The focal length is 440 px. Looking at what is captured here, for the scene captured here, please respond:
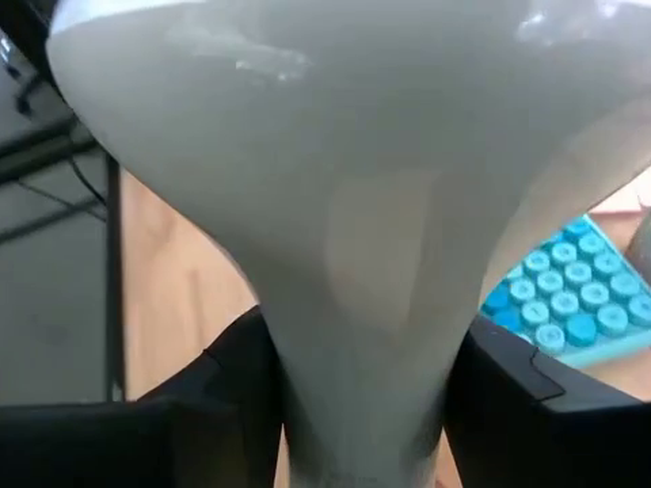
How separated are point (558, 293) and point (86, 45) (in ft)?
1.10

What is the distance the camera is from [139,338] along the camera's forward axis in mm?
411

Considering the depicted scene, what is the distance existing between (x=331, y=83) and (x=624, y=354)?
332 mm

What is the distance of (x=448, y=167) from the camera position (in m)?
0.05

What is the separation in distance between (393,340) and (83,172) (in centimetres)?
60.1

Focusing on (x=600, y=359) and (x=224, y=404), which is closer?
(x=224, y=404)

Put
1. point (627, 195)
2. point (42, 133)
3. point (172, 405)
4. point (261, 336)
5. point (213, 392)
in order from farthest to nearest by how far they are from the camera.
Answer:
1. point (42, 133)
2. point (627, 195)
3. point (261, 336)
4. point (213, 392)
5. point (172, 405)

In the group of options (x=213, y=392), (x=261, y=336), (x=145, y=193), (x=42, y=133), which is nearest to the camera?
(x=213, y=392)

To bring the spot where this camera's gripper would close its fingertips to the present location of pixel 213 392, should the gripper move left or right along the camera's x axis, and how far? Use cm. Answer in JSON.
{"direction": "left", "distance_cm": 2.8}

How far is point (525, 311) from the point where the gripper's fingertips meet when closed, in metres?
0.25

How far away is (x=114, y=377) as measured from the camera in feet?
1.29

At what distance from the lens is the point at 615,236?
0.36m

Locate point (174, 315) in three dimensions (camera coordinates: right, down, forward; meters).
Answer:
(-0.141, 0.066, 0.416)

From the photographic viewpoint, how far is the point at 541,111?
0.05m

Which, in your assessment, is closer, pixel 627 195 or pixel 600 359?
pixel 600 359

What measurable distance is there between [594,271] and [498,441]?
0.996ft

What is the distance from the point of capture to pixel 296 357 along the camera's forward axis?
7.6 cm

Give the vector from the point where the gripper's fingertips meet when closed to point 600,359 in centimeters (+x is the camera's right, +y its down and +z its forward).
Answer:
(17.4, 6.0, 18.6)

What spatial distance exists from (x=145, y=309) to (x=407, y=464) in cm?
39.0

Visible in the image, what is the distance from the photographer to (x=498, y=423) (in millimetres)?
71

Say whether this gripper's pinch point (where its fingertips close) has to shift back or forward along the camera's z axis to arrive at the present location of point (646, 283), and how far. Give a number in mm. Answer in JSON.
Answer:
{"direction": "forward", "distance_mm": 201}

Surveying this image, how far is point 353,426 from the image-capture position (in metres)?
0.08

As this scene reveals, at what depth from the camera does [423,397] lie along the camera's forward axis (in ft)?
0.26

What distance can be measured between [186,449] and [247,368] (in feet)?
0.10

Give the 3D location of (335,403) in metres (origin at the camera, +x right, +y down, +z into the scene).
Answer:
(0.002, 0.028, 0.077)

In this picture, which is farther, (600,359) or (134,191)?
(134,191)

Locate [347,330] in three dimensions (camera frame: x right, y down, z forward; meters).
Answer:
(0.003, 0.013, 0.069)
